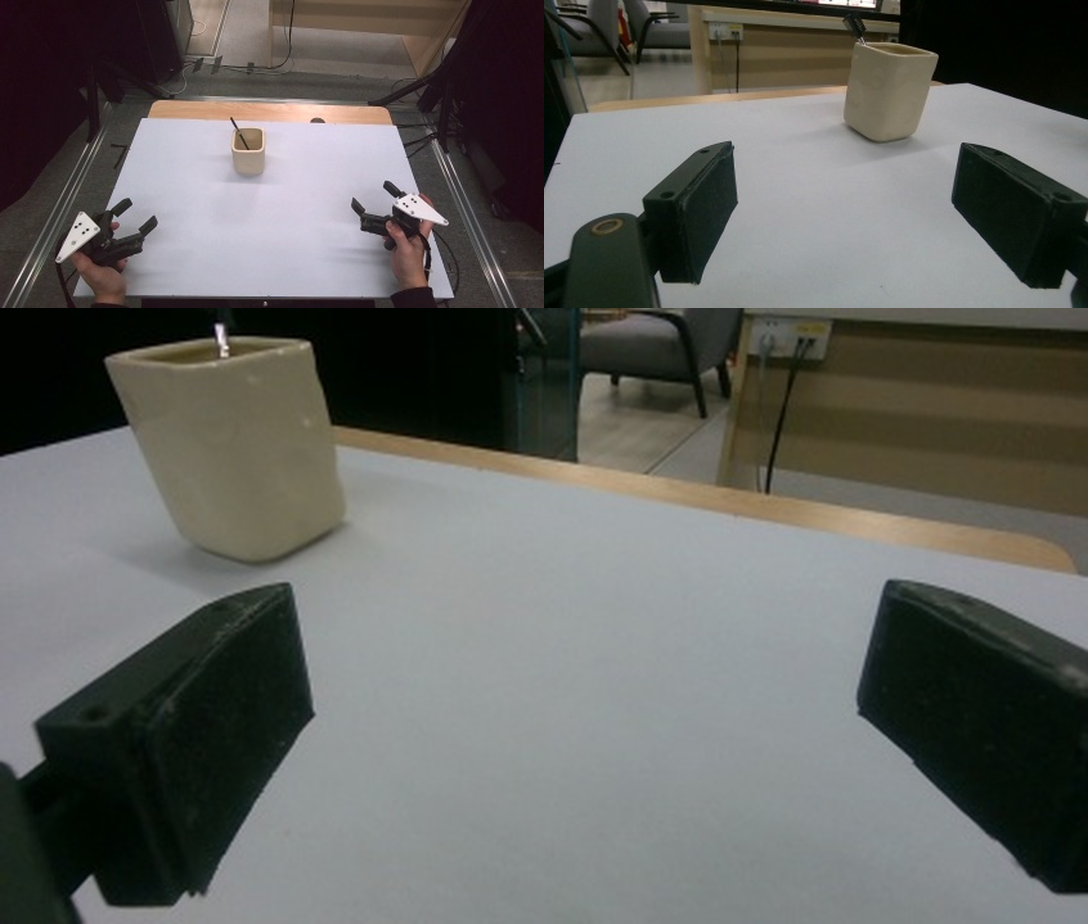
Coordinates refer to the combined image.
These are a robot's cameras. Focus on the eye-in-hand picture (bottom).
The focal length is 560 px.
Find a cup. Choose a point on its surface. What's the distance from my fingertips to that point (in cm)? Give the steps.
Where the fingertips would meet: pixel (586, 648), depth ≈ 11.2 cm
Cup: pixel (232, 448), depth ≈ 27.9 cm
Forward = object depth − fingertip depth = 27.9 − 11.2 = 16.7 cm
Right of the fingertips ≈ -16.5 cm
Down from the fingertips ≈ -9.1 cm
Distance = √(forward² + right² + down²) = √(16.7² + (-16.5)² + (-9.1)²) = 25.2 cm
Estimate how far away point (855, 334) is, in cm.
123.2
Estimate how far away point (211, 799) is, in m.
0.065
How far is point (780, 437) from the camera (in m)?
1.415
